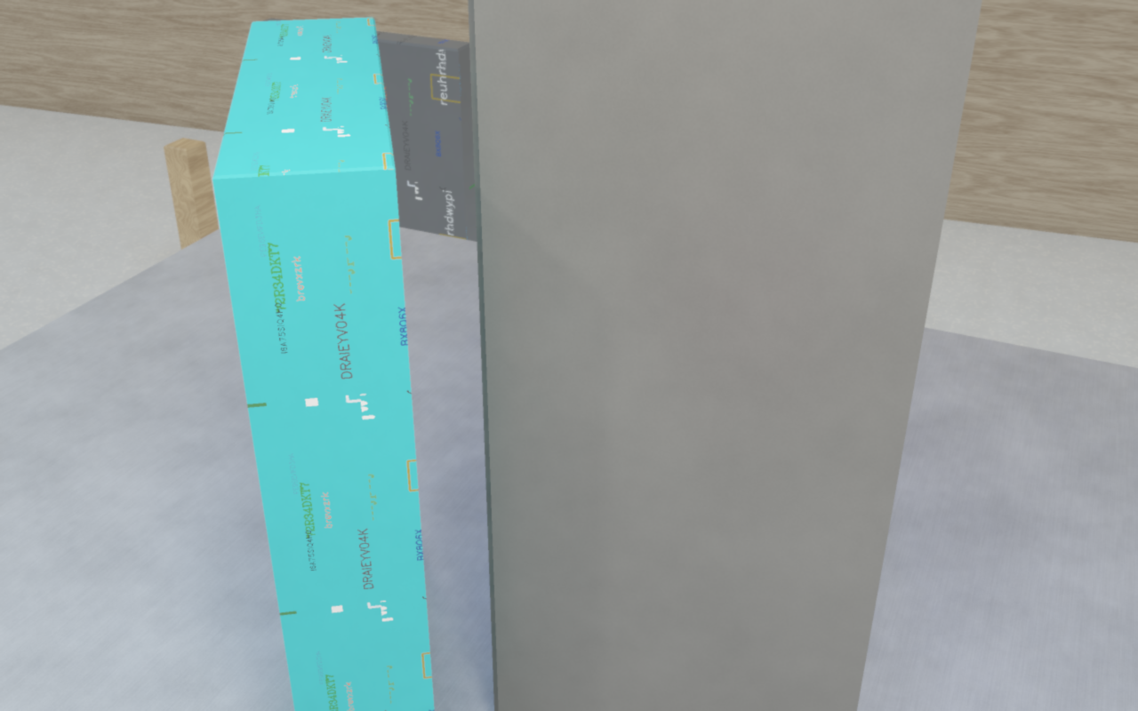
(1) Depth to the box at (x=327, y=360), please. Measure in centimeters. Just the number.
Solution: 38.2
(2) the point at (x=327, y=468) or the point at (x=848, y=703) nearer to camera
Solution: point at (x=327, y=468)
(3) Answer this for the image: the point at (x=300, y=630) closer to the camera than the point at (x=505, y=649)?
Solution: Yes
